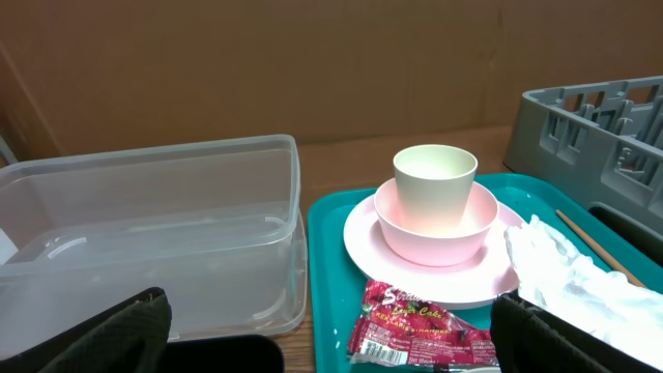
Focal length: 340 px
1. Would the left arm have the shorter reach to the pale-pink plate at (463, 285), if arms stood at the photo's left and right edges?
no
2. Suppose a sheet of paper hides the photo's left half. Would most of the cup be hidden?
no
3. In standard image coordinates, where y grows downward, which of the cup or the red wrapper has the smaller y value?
the cup
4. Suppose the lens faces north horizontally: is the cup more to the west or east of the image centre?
east
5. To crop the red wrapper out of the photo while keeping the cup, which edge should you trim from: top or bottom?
bottom
